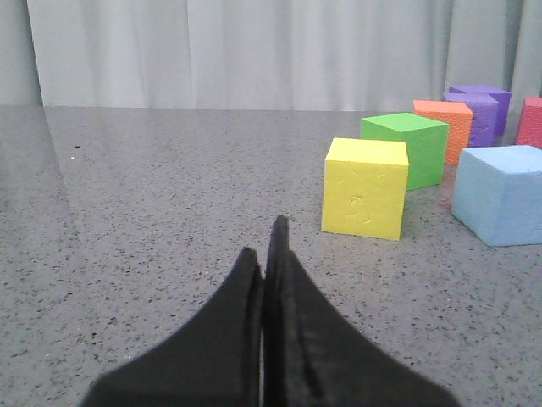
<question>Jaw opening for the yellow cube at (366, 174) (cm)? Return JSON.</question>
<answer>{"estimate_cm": 6.0}</answer>
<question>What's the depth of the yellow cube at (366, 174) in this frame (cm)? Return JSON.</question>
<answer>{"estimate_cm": 30.6}</answer>
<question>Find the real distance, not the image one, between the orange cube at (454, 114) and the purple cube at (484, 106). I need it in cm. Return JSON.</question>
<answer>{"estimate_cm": 7.9}</answer>
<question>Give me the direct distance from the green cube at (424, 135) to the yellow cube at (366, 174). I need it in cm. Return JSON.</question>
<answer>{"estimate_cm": 12.2}</answer>
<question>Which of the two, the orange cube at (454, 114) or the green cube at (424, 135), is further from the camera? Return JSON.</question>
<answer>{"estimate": "orange cube"}</answer>
